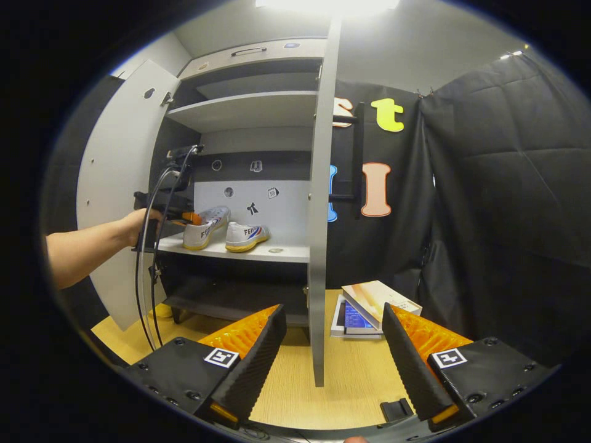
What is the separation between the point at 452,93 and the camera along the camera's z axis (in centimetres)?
58.5

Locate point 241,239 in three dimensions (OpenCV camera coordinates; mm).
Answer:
(-127, 45, 450)

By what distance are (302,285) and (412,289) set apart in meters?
0.72

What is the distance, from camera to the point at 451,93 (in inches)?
23.37

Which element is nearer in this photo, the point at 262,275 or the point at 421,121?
the point at 262,275

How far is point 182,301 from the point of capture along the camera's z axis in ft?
1.59

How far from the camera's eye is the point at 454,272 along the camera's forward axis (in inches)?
28.58

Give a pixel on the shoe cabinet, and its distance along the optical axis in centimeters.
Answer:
(249, 111), 50.0 centimeters

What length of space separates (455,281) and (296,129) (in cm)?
109.0

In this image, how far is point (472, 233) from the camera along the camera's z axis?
60.4cm

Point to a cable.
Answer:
(154, 277)

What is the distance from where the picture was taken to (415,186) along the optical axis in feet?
3.09

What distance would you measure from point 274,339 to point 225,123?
72.1cm

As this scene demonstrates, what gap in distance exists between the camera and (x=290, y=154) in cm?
69.0

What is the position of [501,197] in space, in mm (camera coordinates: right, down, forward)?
(722, -111, 409)

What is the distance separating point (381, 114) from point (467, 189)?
0.71 m

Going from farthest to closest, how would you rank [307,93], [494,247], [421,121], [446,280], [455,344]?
[421,121] → [446,280] → [494,247] → [307,93] → [455,344]

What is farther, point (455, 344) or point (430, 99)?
point (430, 99)

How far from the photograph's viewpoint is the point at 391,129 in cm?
94.3

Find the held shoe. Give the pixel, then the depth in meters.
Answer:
(205,229), 0.464 meters

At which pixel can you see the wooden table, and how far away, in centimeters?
(347, 375), 31.8 centimeters
